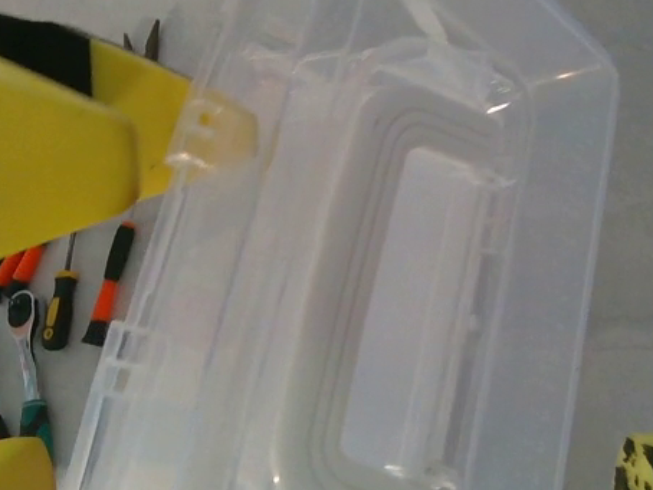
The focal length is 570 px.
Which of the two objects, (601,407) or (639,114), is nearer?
(601,407)

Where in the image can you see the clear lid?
[417,324]

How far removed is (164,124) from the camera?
0.187m

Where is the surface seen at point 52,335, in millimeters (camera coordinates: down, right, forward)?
(67, -202, 411)

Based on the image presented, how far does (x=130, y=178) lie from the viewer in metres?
0.090

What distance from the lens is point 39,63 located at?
0.183 metres

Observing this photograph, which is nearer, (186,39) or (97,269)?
(97,269)

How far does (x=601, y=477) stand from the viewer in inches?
10.98

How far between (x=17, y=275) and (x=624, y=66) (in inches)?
18.09

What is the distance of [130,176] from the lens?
0.090 metres

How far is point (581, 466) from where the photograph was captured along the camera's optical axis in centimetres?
28.3

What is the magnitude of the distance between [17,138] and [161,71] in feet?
0.373

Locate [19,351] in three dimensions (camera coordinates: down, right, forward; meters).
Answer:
(0.081, -0.233, 0.422)

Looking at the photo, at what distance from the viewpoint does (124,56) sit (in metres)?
0.183

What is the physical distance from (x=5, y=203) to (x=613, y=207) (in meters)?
0.315

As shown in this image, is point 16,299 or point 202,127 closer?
point 202,127

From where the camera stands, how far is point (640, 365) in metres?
0.288

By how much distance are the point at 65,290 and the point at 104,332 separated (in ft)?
0.169
